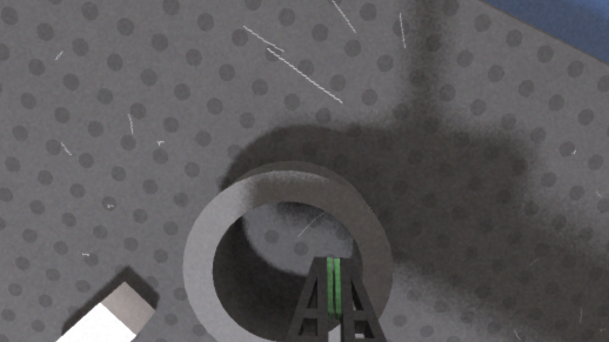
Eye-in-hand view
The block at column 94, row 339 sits 16.7 centimeters from the gripper's fingertips.
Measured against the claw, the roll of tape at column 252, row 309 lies left.
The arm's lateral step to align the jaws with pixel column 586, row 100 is 14.7 centimeters to the right.
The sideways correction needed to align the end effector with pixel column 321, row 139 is 0.3 centimeters to the left.
